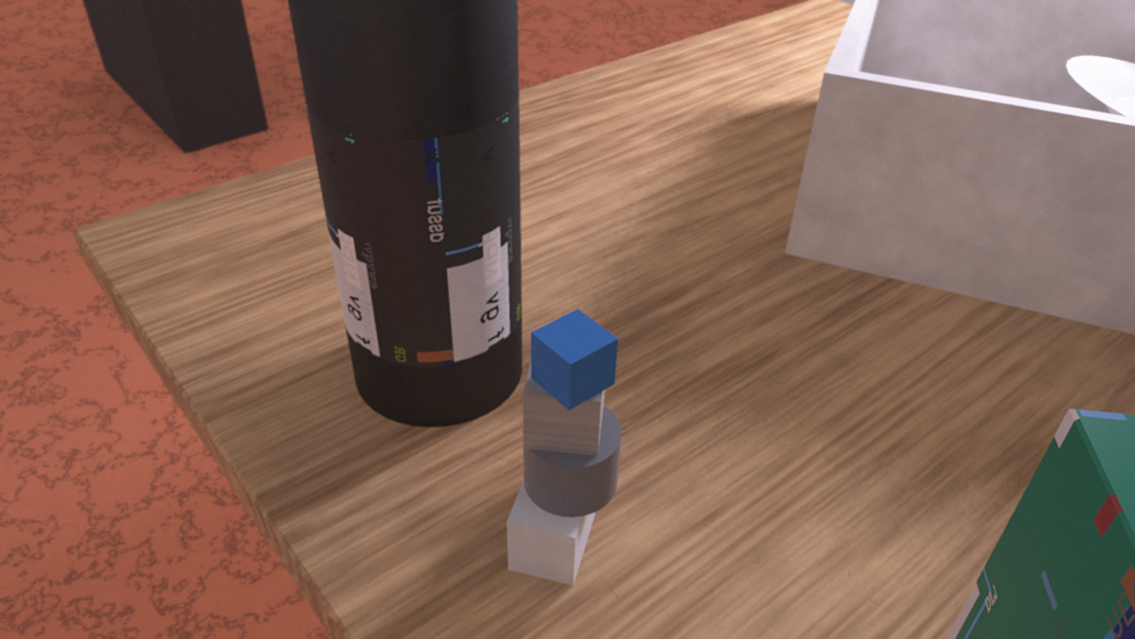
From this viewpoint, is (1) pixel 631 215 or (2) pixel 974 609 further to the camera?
(1) pixel 631 215

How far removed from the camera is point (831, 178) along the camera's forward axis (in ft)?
1.678

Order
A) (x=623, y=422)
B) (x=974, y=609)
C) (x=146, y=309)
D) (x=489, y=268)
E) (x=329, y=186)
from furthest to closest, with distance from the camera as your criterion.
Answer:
(x=146, y=309), (x=623, y=422), (x=489, y=268), (x=329, y=186), (x=974, y=609)

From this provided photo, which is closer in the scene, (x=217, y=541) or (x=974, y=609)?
(x=974, y=609)

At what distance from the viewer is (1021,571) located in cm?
20.6

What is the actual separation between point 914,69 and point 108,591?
3.691 ft

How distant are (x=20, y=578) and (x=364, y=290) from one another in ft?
3.450

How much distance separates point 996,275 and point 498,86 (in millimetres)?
331

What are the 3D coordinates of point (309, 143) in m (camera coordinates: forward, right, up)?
(2.106, -0.625, 0.427)

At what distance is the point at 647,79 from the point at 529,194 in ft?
0.719

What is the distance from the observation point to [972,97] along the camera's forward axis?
0.456 m

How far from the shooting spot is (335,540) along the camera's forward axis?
37.3cm

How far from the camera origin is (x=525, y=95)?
72.7 centimetres

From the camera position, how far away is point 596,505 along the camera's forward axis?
346 millimetres

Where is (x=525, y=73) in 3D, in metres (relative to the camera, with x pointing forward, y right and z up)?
(2.458, -0.118, 0.695)

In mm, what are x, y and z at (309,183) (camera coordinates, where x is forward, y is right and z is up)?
(607, -180, 95)

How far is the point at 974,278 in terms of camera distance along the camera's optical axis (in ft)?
1.685

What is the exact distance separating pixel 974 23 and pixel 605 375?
0.519m

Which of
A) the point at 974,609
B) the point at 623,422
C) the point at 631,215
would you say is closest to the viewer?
the point at 974,609

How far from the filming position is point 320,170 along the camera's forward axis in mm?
362

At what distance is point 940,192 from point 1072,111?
75 millimetres

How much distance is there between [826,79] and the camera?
47.9 centimetres
